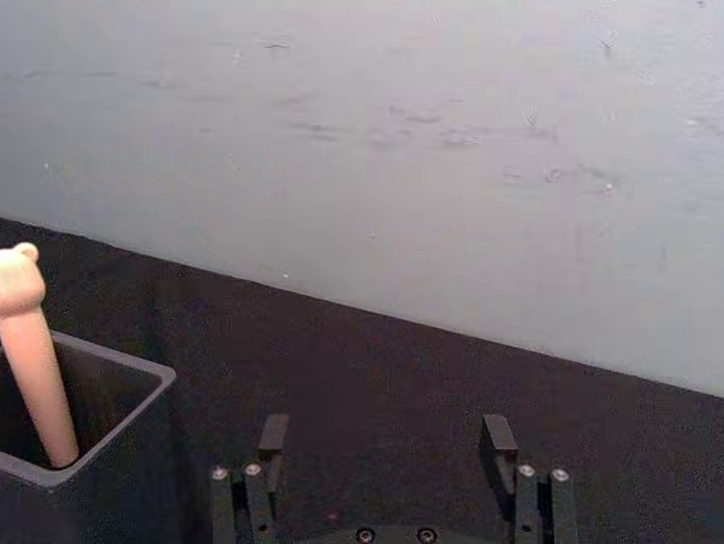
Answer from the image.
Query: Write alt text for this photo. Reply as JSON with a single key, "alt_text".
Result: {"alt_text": "A robot gripper over a black surface, with a dark open container holding a tan stick-like object at the left and a scuffed pale wall behind."}
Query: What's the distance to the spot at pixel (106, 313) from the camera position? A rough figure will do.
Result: 40 cm
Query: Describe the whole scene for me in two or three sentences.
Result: A black surface meets a pale grey, scuffed wall that fills the upper part of the view. At the left is a dark open-topped container with a smooth, tan, stick-like object leaning in it, its thicker rounded end pointing up. Two dark gripper fingers reach in from the bottom edge.
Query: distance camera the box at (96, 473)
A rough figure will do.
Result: 13 cm
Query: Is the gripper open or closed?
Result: It's open.
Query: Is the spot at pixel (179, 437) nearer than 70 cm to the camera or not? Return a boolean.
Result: true
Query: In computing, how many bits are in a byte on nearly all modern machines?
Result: Eight bits
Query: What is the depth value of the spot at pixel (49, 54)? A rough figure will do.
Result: 45 cm
